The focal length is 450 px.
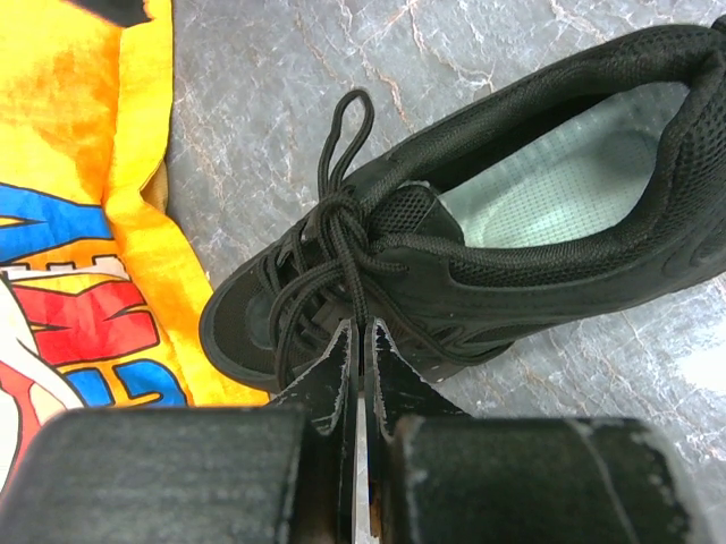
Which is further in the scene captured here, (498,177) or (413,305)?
(498,177)

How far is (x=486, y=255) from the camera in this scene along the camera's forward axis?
0.14m

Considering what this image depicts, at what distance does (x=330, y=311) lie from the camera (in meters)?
0.18

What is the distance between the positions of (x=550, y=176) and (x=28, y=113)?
1.140 ft

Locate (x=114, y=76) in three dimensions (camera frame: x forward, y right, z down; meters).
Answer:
(0.353, -0.205, -0.158)

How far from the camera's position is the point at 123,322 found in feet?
0.92

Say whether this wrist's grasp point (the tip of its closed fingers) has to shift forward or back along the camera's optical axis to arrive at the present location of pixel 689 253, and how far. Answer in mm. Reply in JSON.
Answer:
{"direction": "back", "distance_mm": 19}

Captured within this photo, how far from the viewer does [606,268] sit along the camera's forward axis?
12.9 cm

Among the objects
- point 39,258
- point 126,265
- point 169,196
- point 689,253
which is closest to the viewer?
point 689,253

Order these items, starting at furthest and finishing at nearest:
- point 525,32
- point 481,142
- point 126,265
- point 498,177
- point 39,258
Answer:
1. point 126,265
2. point 39,258
3. point 525,32
4. point 498,177
5. point 481,142

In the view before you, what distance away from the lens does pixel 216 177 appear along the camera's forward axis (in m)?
0.33

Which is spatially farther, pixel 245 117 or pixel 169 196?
pixel 169 196

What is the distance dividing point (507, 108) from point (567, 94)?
18 mm

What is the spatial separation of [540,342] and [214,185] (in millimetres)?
251

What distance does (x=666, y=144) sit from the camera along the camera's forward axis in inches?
4.10

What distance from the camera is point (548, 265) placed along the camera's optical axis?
0.14 m

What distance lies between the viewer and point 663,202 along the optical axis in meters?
0.11

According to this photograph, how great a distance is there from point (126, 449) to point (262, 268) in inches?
6.91

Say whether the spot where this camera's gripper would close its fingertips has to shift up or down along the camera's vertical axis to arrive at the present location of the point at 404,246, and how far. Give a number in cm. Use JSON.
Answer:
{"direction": "up", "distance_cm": 2.7}

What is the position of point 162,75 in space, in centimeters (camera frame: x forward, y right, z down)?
(35.2, -16.5, -15.9)

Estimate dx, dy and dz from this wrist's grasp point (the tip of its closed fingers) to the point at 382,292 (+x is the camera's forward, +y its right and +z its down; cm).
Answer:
(0.0, 0.6, -1.2)

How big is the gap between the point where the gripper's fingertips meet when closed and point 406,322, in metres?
0.02

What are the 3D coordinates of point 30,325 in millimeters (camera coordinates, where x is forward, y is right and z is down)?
(256, -198, 30)

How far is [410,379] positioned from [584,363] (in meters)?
0.15

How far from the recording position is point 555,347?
8.69 inches

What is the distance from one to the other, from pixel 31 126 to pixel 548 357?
14.38 inches

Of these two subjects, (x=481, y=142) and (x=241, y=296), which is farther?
(x=241, y=296)
